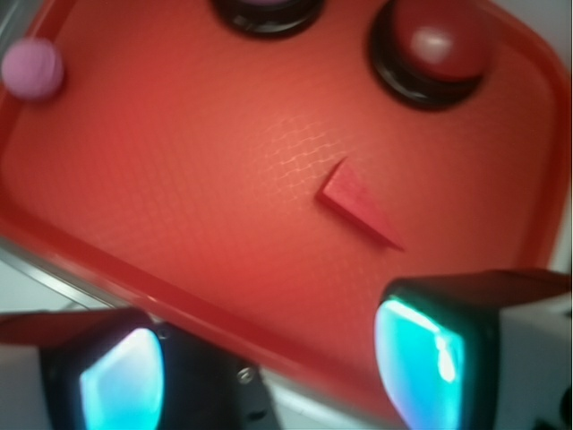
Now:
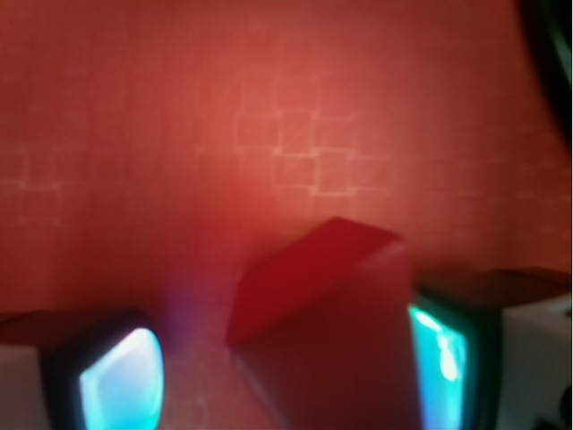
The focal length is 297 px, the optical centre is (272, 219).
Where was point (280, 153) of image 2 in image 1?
[306, 154]
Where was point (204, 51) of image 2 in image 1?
[271, 133]
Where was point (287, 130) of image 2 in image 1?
[305, 146]
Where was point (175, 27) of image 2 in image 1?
[258, 129]
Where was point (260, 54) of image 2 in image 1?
[288, 127]
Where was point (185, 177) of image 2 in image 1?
[281, 173]
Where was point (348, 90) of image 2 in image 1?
[319, 126]
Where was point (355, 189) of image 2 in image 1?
[334, 155]
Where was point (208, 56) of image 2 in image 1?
[272, 134]
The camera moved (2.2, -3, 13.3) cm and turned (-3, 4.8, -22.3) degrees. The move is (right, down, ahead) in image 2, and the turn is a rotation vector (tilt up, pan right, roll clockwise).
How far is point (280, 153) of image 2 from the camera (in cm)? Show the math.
Same point in image 1: (306, 154)
Lens distortion: small
Corrected for the turn = (306, 154) rotated by (3, -4.8, 22.3) degrees = (307, 152)
Disparity in x = 307 − 280 = 27 px
Pixels from centre = 307 − 272 = 35 px
Depth = (focal length × move right − pixels from centre × move ahead) ÷ disparity = (297 × 2.2 − 35 × 13.3) ÷ 27 = (653.4 − 465.5) ÷ 27 = 187.9 ÷ 27 = 7.0 cm
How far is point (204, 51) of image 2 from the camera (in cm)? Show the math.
Same point in image 1: (271, 133)
Lens distortion: small
Corrected for the turn = (271, 133) rotated by (3, -4.8, 22.3) degrees = (283, 118)
Disparity in x = 283 − 204 = 79 px
Pixels from centre = 283 − 272 = 11 px
Depth = (focal length × move right − pixels from centre × move ahead) ÷ disparity = (297 × 2.2 − 11 × 13.3) ÷ 79 = (653.4 − 146.3) ÷ 79 = 507.1 ÷ 79 = 6.4 cm
